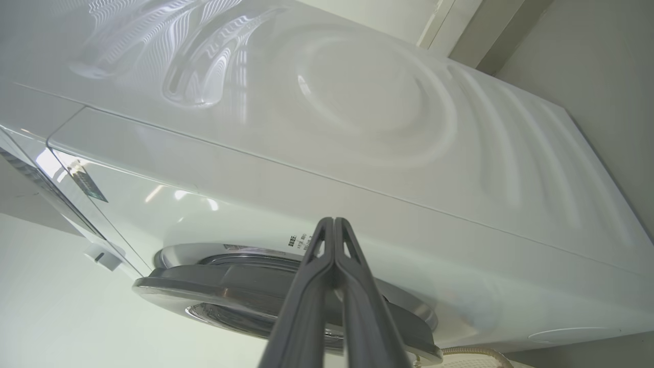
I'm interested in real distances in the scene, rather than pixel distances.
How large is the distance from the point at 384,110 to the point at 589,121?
470 mm

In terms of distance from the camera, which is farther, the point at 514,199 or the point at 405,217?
the point at 514,199

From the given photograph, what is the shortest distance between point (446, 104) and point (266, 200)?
0.874 ft

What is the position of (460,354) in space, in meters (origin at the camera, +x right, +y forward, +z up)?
(0.250, 0.456, -0.319)

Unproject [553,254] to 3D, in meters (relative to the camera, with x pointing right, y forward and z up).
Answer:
(0.211, 0.226, -0.067)

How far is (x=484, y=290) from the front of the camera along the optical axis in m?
0.221

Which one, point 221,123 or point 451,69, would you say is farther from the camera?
point 451,69

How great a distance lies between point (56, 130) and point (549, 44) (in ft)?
2.959

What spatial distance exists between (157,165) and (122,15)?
0.203 metres

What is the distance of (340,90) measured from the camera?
280 mm

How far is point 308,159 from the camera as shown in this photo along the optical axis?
0.214 m

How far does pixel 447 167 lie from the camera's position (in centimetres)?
25.5

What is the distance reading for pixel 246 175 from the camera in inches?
7.55

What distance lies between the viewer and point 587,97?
475 millimetres

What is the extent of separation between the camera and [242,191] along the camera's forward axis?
18.5 centimetres

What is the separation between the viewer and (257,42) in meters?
0.286

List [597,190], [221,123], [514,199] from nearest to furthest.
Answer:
[221,123]
[514,199]
[597,190]

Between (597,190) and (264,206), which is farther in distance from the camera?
(597,190)

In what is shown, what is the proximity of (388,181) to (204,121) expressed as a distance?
163mm

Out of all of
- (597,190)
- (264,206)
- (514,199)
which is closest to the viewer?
(264,206)

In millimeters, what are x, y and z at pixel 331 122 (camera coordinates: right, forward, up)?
(6, 248, 58)

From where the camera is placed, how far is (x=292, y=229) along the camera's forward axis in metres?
0.194

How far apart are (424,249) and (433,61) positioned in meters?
0.312
